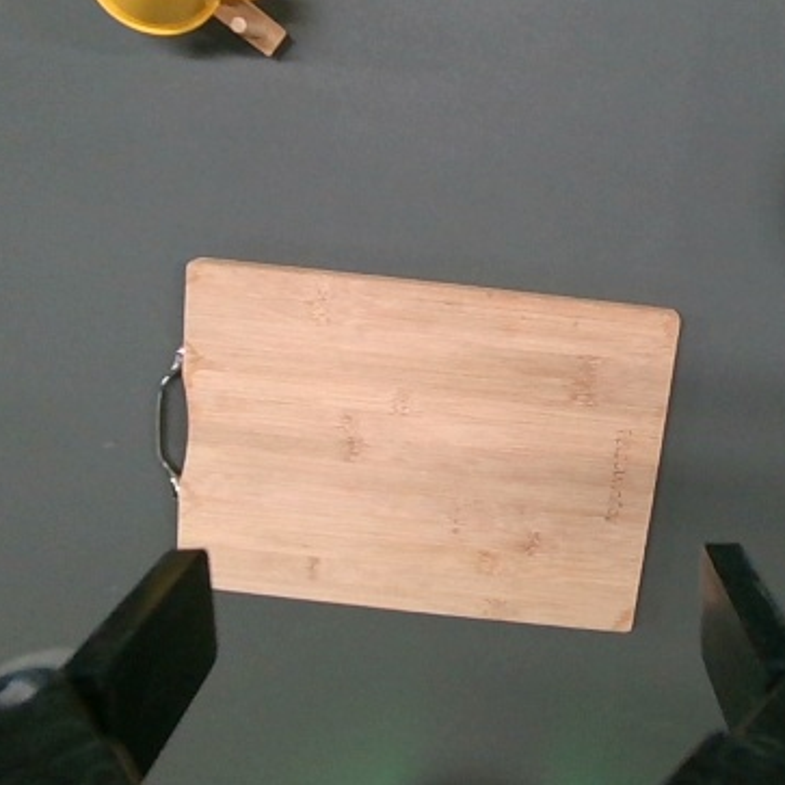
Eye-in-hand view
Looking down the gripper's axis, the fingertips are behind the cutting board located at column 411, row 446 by 40.8 cm.
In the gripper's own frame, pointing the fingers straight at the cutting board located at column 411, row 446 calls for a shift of 6.0 cm to the left and 8.6 cm down.
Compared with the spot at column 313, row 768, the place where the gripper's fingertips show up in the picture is higher.
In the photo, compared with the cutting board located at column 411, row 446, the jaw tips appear lower.
